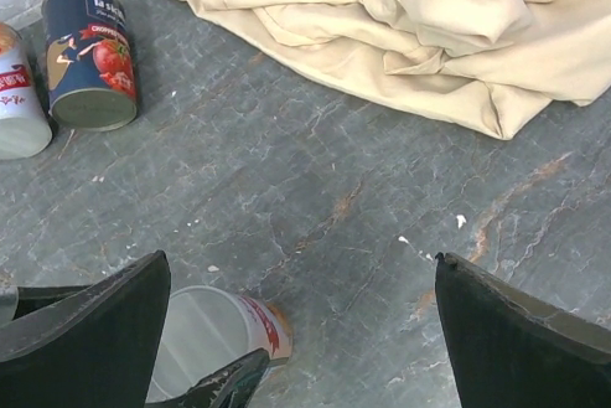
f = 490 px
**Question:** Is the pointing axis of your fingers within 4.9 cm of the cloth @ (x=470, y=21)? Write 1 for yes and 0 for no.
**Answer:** 0

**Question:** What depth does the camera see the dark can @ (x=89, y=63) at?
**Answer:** approx. 41 cm

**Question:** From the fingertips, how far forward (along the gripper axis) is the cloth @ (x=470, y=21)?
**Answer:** approx. 21 cm

